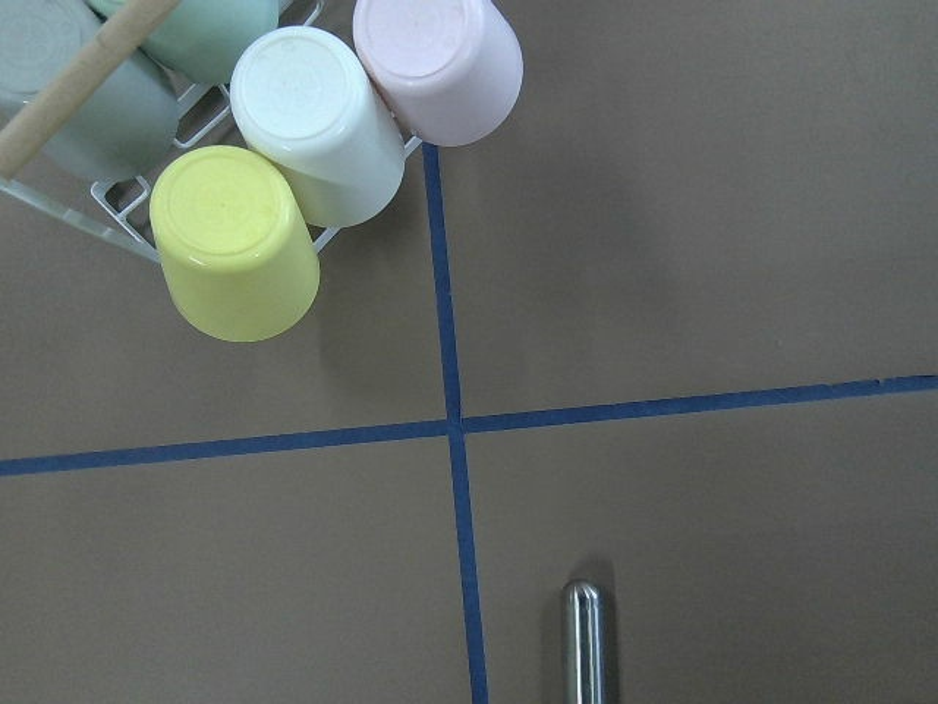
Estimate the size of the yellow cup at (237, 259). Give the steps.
True span ≈ 9.3 cm
Endpoints: (196, 150), (266, 337)
Span in pixels = √((266 − 196)² + (337 − 150)²) = 200 px
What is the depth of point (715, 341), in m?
0.425
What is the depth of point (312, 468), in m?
0.423
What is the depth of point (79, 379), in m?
0.429
